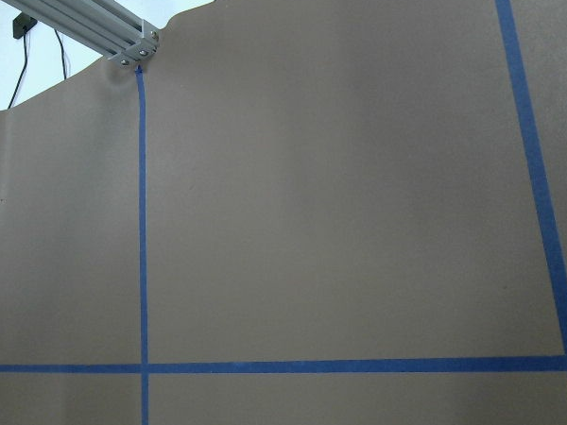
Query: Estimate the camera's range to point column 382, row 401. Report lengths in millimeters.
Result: The camera is 338 millimeters from point column 382, row 401.
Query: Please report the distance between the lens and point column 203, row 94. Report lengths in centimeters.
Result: About 48.7 centimeters.
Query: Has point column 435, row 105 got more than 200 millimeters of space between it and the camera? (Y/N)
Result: Y
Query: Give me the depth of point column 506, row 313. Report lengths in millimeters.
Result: 304 millimeters, roughly.
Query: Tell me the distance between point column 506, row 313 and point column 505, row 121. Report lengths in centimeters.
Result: Estimated: 14.0 centimeters.
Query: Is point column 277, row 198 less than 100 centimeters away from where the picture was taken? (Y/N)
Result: Y
